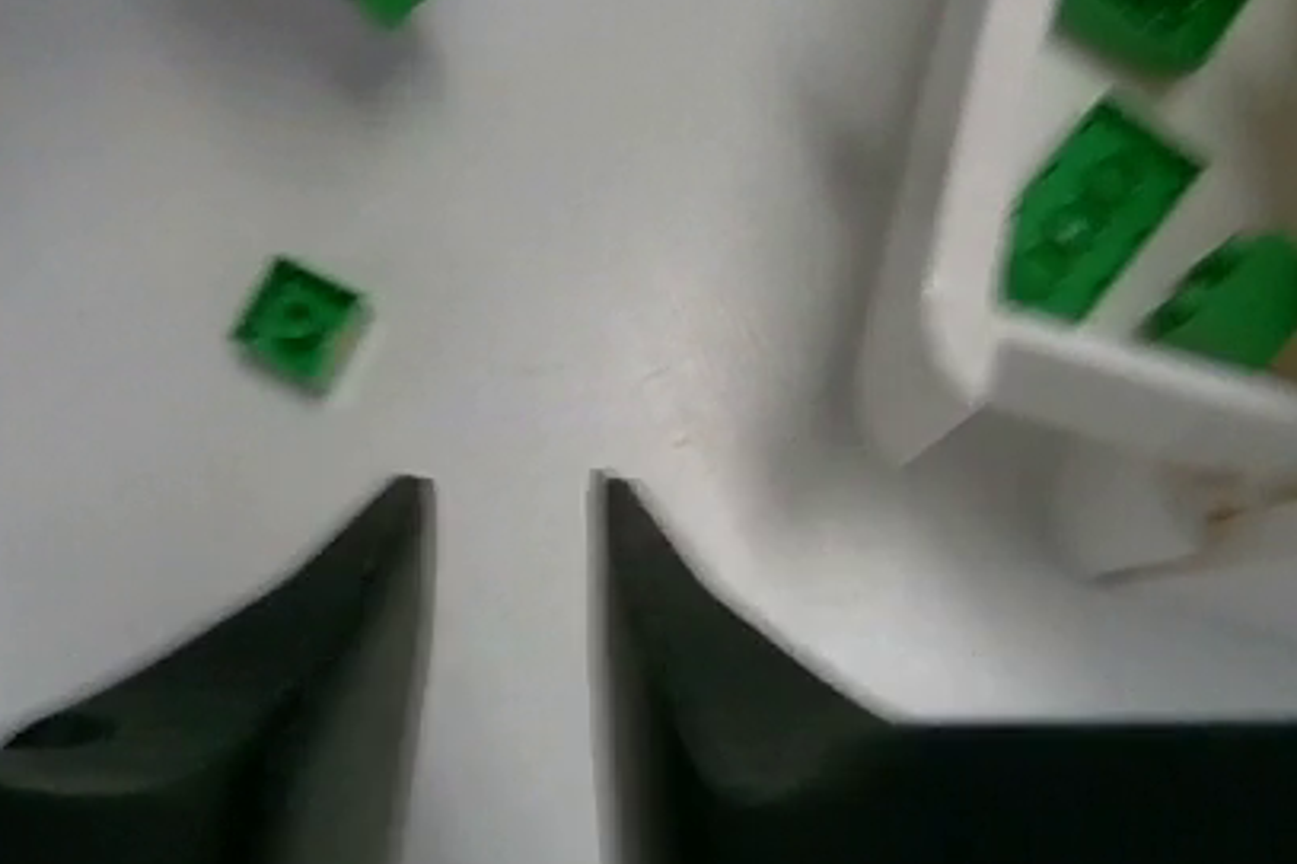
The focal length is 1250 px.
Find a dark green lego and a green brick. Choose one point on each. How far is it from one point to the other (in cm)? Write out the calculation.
Dark green lego: at (1253, 288), depth ≈ 28.5 cm
Green brick: at (1097, 199), depth ≈ 31.1 cm
Offset across the image ≈ 3.5 cm
Depth offset = 31.1 - 28.5 = 2.6 cm
Straight-line distance = √(offset across the image² + depth offset²) = √(3.5² + 2.6²) = 4.4 cm
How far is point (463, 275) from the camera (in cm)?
41.1
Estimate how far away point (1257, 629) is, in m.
0.364
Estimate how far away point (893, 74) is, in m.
0.425
